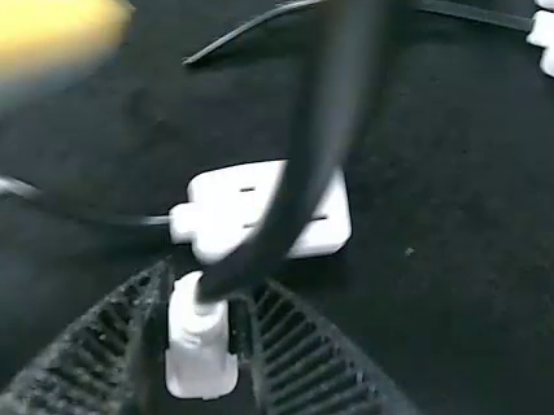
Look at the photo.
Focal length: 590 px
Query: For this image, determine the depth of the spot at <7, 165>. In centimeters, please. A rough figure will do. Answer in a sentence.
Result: The camera sees the spot at <7, 165> at a depth of 21 centimeters.
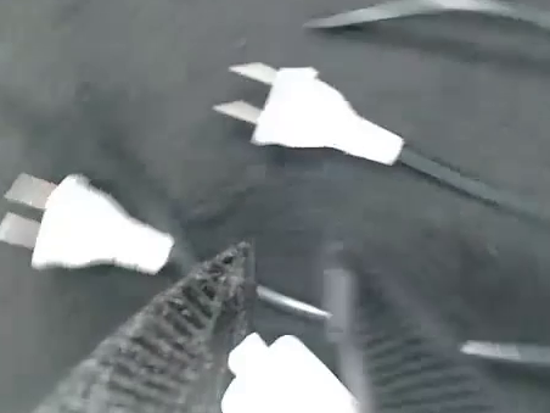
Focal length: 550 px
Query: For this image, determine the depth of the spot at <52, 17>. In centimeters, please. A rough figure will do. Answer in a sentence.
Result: The camera sees the spot at <52, 17> at a depth of 18 centimeters.
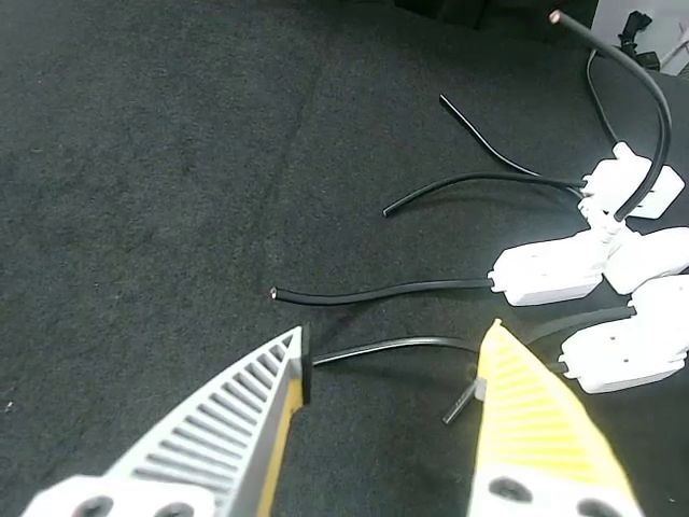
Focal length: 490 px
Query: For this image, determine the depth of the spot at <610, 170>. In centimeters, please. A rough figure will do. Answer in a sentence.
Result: The camera sees the spot at <610, 170> at a depth of 29 centimeters.
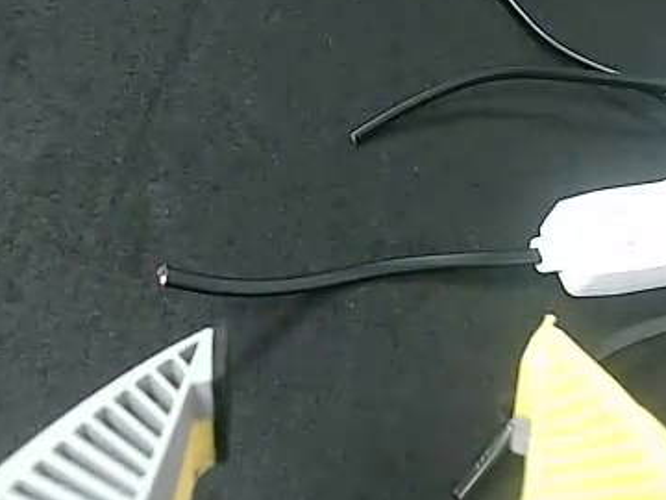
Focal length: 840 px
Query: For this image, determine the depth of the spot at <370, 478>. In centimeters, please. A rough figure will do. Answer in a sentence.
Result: The camera sees the spot at <370, 478> at a depth of 23 centimeters.
